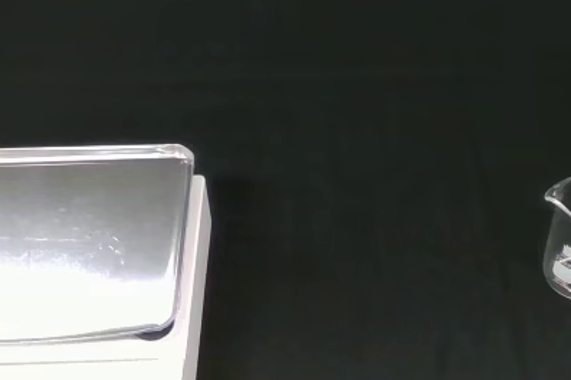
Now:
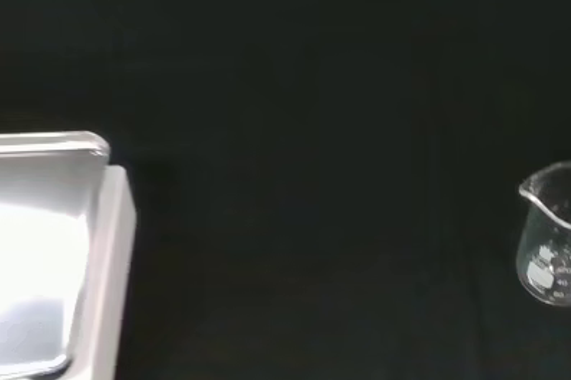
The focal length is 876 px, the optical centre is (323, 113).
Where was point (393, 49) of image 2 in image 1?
[430, 85]
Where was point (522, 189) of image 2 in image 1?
[547, 195]
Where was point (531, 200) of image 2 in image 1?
[555, 204]
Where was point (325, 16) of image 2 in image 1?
[369, 57]
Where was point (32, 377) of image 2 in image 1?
[140, 335]
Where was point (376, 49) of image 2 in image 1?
[415, 85]
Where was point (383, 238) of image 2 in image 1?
[425, 242]
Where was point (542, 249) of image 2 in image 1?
[566, 248]
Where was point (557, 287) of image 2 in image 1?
out of view
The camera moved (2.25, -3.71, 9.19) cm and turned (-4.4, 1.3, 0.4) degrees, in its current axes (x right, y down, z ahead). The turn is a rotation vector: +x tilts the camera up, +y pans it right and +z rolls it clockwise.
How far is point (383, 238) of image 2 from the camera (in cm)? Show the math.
Same point in image 1: (425, 242)
Lens distortion: small
Corrected for the turn = (425, 242) rotated by (4.4, -1.3, -0.4) degrees = (405, 173)
Shift in y = 173 - 238 = -65 px
Pixels from centre = 173 - 113 = 60 px
Depth = (focal length * move down - pixels from centre * move ahead) / shift = (876 * (-3.71) - 60 * 9.19) / (-65) = (-3249.96 - 551.4) / (-65) = -3801.36 / (-65) = 58.5 cm
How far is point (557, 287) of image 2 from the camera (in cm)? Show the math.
Same point in image 1: out of view, so can't triangulate
Depth by eye: about 53.5 cm
